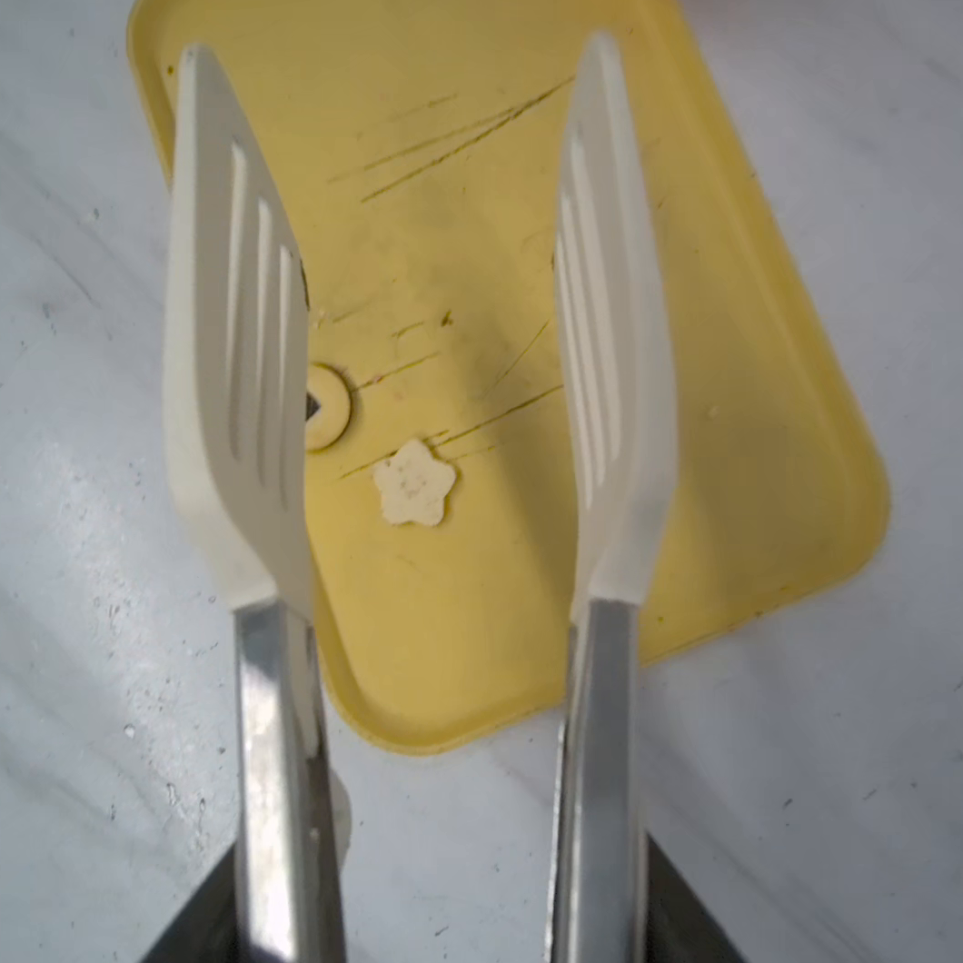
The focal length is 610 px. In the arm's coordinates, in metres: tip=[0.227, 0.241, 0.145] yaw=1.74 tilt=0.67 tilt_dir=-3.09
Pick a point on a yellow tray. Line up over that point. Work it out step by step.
Yellow tray: pixel (396, 70)
Spot straight below the gripper: (412, 734)
Error right in the picture ≈ -0.011 m
Error up in the picture ≈ 0.248 m
Picture right, in the arm's axes = (cos(yaw), sin(yaw)) = (cos(1.74), sin(1.74)) = (-0.168, 0.986)
Picture up, in the arm's axes = (-sin(yaw), cos(yaw)) = (-0.986, -0.168)
Move = error right × picture right + error up × picture up = -0.011 × (-0.168, 0.986) + 0.248 × (-0.986, -0.168) = (-0.243, -0.053) m
Goal = tip + move = (0.227, 0.241) + (-0.243, -0.053) = (-0.016, 0.188) m
Distance to move = √((-0.243)² + (-0.053)²) = 0.249 m
Lined up to begin with (within 0.02 m)? 0.249 ≥ 0.02, so no
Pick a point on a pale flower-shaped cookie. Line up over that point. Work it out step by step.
Pale flower-shaped cookie: pixel (414, 479)
Spot straight below the gripper: (412, 734)
Error right in the picture ≈ -0.001 m
Error up in the picture ≈ 0.085 m
Picture right, in the arm's axes = (cos(yaw), sin(yaw)) = (cos(1.74), sin(1.74)) = (-0.168, 0.986)
Picture up, in the arm's axes = (-sin(yaw), cos(yaw)) = (-0.986, -0.168)
Move = error right × picture right + error up × picture up = -0.001 × (-0.168, 0.986) + 0.085 × (-0.986, -0.168) = (-0.084, -0.015) m
Goal = tip + move = (0.227, 0.241) + (-0.084, -0.015) = (0.143, 0.226) m
Distance to move = √((-0.084)² + (-0.015)²) = 0.085 m
Lined up to begin with (within 0.02 m)? 0.085 ≥ 0.02, so no
